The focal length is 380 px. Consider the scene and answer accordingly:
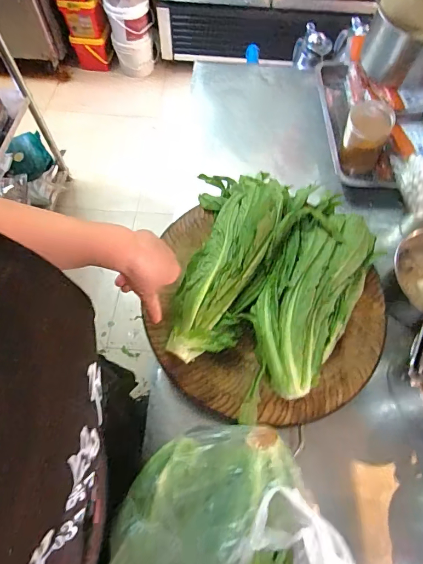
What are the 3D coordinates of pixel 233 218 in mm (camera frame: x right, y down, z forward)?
(36, -106, 608)

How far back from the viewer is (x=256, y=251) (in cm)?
57.8

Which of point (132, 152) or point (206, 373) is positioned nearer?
point (206, 373)

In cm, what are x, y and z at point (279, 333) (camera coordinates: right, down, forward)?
(9.6, 6.9, 54.5)

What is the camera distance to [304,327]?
0.54 metres

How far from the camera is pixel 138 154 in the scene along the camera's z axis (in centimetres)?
197.0

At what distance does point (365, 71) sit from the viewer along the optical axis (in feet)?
2.53

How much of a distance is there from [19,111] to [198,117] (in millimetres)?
842

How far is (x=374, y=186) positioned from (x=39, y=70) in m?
2.06

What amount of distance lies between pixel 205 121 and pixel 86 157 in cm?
72.4

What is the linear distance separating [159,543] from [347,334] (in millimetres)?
363

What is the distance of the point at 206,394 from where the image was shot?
566 mm

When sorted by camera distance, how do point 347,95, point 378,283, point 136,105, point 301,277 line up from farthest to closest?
point 136,105, point 347,95, point 378,283, point 301,277

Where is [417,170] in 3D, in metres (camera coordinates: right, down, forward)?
(0.319, -0.175, 0.561)

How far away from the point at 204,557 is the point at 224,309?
0.919 ft

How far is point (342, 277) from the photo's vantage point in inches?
22.82

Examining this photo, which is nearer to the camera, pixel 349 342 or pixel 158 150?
pixel 349 342

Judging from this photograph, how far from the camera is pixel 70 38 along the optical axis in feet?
5.92

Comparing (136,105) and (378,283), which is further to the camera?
(136,105)

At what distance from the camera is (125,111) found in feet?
6.24

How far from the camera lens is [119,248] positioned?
44.9 cm

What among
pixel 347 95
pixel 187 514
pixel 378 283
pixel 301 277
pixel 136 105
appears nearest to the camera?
pixel 187 514

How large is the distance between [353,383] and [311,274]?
16.6 centimetres
